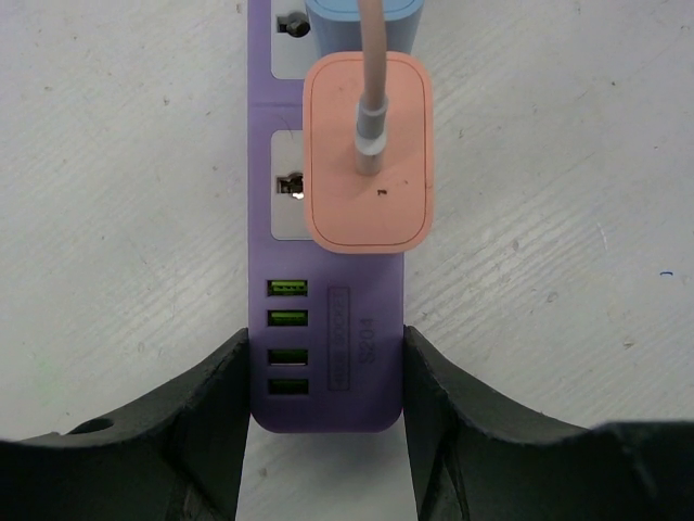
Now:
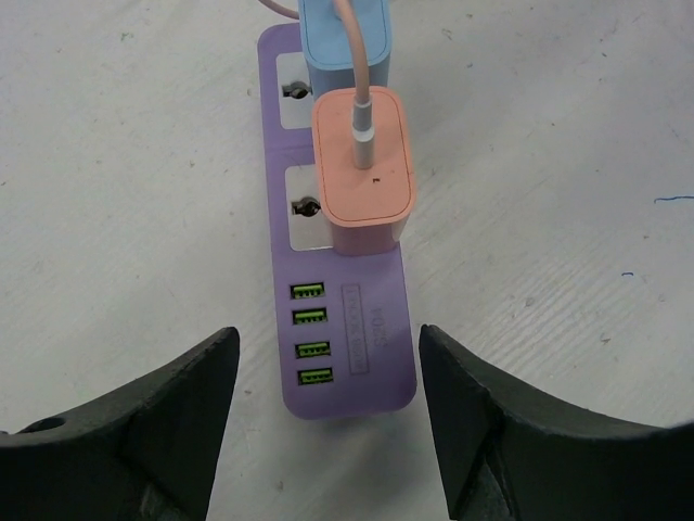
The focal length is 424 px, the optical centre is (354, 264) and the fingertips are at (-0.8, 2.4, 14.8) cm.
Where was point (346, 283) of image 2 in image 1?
[335, 284]
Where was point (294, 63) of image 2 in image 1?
out of view
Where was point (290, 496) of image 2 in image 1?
[274, 482]
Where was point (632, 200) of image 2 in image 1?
[689, 187]
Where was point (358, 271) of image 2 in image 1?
[350, 273]
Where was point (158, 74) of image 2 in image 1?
out of view
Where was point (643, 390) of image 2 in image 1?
[658, 399]
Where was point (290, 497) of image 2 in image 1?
[274, 484]
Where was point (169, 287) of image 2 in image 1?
[140, 252]
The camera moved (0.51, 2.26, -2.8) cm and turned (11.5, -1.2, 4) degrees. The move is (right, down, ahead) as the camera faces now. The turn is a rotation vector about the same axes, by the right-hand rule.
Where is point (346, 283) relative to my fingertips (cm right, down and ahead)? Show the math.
Match in image 1: (335, 284)
Lens distortion: small
Corrected for the turn = (335, 284) rotated by (-11.5, 1.2, -4) degrees = (348, 372)
Parallax in y = 372 - 283 = 89 px
Pixels from centre = 372 - 264 = 108 px
Depth = (focal length × move down - pixels from centre × move ahead) / parallax = (424 × 2.26 - 108 × (-2.8)) / 89 = (958.24 - (-302.4)) / 89 = 1260.64 / 89 = 14.2 cm
Right of the camera = (x - centre x) × depth / focal length = (346 - 354) × 14.2 / 424 = -0.3 cm
Down from the camera = (y - centre y) × depth / focal length = (283 - 264) × 14.2 / 424 = 0.6 cm
From the fingertips = (right, down, depth) - fingertips = (-0.3, 0.6, 14.2) - (-0.8, 2.4, 14.8) = (0.5, -1.8, -0.6) cm
Between the fingers? maybe
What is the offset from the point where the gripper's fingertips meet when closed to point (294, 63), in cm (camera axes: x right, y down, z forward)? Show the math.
Match in image 1: out of view, so can't triangulate
Estimated depth ≈ 17.0 cm
Right of the camera = (x - centre x) × depth / focal length = (294 - 354) × 17.0 / 424 = -2.4 cm
Down from the camera = (y - centre y) × depth / focal length = (63 - 264) × 17.0 / 424 = -8.1 cm
From the fingertips = (right, down, depth) - fingertips = (-2.4, -8.1, 17.0) - (-0.8, 2.4, 14.8) = (-1.6, -10.5, 2.2) cm
Between the fingers? no
